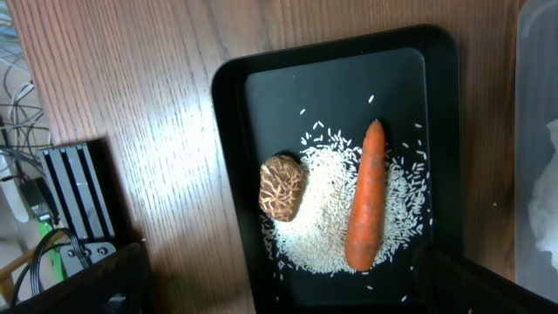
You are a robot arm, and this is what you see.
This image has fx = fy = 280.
**What is the position of the carrot expressed in the camera frame? Axes: x right, y down, z forward. Answer in millimetres.**
(76, 48, 250)

